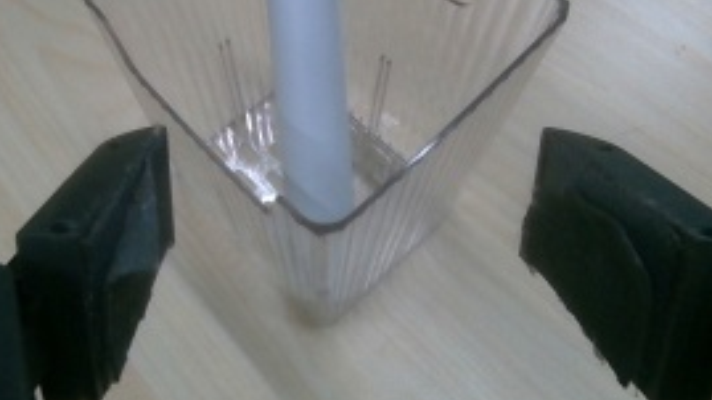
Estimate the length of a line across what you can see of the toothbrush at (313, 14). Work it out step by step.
Actual span ≈ 2.3 cm
Edges: (267, 18), (339, 12)
Apparent span = √((339 - 267)² + (18 - 12)²) = 72 px
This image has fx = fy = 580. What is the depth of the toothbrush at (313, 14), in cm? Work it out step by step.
Depth = focal length · actual span / apparent span = 580 · 2.3 / 72 = 18.5 cm
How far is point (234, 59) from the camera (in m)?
0.238
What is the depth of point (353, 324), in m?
0.218
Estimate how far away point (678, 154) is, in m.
0.253
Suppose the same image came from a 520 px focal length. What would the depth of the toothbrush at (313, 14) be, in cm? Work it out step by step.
Depth = focal length · actual span / apparent span = 520 · 2.3 / 72 = 16.6 cm
